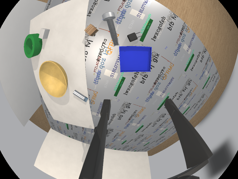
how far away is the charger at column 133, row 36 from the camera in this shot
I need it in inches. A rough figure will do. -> 8 inches.
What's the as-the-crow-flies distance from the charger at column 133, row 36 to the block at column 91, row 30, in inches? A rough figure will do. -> 5 inches.
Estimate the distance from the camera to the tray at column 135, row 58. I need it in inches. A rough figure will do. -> 10 inches.
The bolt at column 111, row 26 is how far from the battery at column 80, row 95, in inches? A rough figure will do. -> 11 inches.
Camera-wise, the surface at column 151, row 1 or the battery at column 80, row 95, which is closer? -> The surface at column 151, row 1.
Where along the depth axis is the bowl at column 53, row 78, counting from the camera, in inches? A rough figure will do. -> 12 inches.
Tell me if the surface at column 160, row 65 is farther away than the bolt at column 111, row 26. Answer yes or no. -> Yes.
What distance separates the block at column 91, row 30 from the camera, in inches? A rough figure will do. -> 8 inches.
